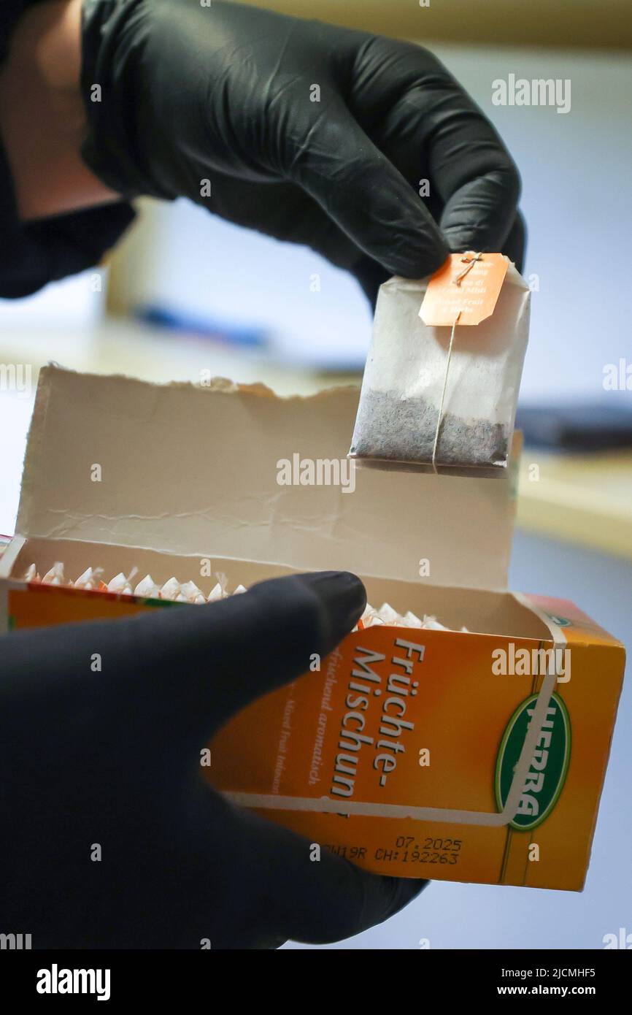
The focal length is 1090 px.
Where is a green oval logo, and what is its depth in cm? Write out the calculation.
Position in the image: (541, 762)
Edges: (522, 830), (552, 694)
Span in the image = √((552 − 522)² + (830 − 694)²) = 139 px
Physical span ≈ 3.6 cm
Distance from the camera = focal length × physical span ÷ span in the image = 1090 × 3.6 ÷ 139 = 28.2 cm
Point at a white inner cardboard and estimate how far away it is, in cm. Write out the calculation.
Position in the image: (236, 484)
Edges: (30, 439), (509, 537)
Span in the image = √((509 − 30)² + (537 − 439)²) = 489 px
Physical span ≈ 15.9 cm
Distance from the camera = focal length × physical span ÷ span in the image = 1090 × 15.9 ÷ 489 = 35.4 cm
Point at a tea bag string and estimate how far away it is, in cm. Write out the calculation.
Position in the image: (455, 323)
Edges: (434, 471), (473, 254)
Span in the image = √((473 − 434)² + (471 − 254)²) = 220 px
Physical span ≈ 6.1 cm
Distance from the camera = focal length × physical span ÷ span in the image = 1090 × 6.1 ÷ 220 = 30.2 cm
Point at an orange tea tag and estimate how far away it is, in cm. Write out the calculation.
Position in the image: (463, 289)
Edges: (423, 322), (504, 257)
Span in the image = √((504 − 423)² + (322 − 257)²) = 104 px
Physical span ≈ 2.9 cm
Distance from the camera = focal length × physical span ÷ span in the image = 1090 × 2.9 ÷ 104 = 30.4 cm
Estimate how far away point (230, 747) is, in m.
0.282
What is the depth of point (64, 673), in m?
0.256
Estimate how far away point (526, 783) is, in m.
0.281
